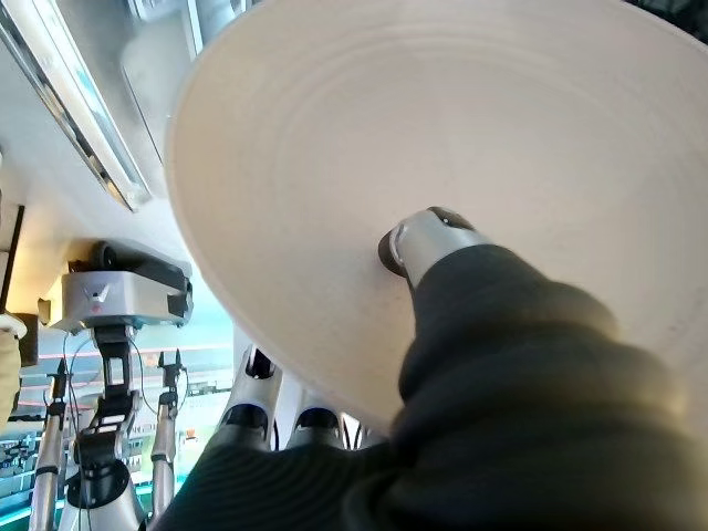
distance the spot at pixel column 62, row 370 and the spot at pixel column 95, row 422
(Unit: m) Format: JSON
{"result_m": 0.29}

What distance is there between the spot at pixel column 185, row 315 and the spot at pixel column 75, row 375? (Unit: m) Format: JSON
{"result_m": 0.50}

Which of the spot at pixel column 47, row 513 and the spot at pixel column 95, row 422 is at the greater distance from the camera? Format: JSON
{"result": "spot at pixel column 95, row 422"}

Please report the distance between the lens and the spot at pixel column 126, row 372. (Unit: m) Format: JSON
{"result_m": 1.56}

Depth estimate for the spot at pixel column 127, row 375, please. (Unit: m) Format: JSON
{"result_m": 1.56}

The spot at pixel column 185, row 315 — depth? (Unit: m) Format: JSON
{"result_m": 1.77}

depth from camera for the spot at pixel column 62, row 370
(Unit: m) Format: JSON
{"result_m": 1.51}

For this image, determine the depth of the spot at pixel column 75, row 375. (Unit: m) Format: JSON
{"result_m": 1.52}

